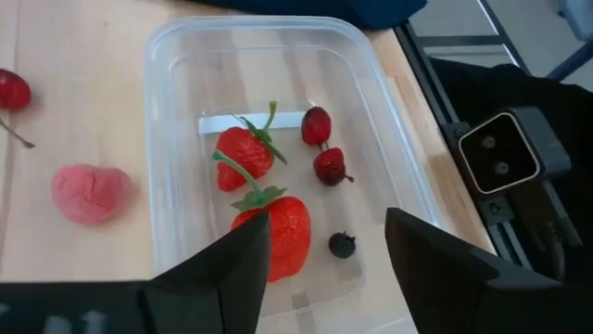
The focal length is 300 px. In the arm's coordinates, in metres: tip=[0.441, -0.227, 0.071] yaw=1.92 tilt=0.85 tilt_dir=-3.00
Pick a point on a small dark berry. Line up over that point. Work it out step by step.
Small dark berry: pixel (342, 245)
Spot straight below the gripper: (301, 248)
Error right in the image ~ 0.029 m
Error up in the image ~ 0.007 m
Image right, in the arm's axes = (cos(yaw), sin(yaw)) = (cos(1.92), sin(1.92)) = (-0.342, 0.940)
Image up, in the arm's axes = (-sin(yaw), cos(yaw)) = (-0.940, -0.342)
Move = error right * image right + error up * image up = 0.029 * (-0.342, 0.940) + 0.007 * (-0.940, -0.342) = (-0.016, 0.025) m
Target = tip + move = (0.441, -0.227) + (-0.016, 0.025) = (0.425, -0.202) m
Length of the move = sqrt((-0.016)**2 + 0.025**2) = 0.030 m
Lined up before moving (within 0.02 m)? 0.030 >= 0.02, so no
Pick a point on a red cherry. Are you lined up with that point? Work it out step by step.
Red cherry: pixel (11, 90)
Spot straight below the gripper: (301, 248)
Error right in the image ~ -0.157 m
Error up in the image ~ 0.078 m
Image right, in the arm's axes = (cos(yaw), sin(yaw)) = (cos(1.92), sin(1.92)) = (-0.342, 0.940)
Image up, in the arm's axes = (-sin(yaw), cos(yaw)) = (-0.940, -0.342)
Move = error right * image right + error up * image up = -0.157 * (-0.342, 0.940) + 0.078 * (-0.940, -0.342) = (-0.020, -0.174) m
Target = tip + move = (0.441, -0.227) + (-0.020, -0.174) = (0.421, -0.401) m
Length of the move = sqrt((-0.020)**2 + (-0.174)**2) = 0.175 m
Lined up (within 0.02 m)? 0.175 >= 0.02, so no
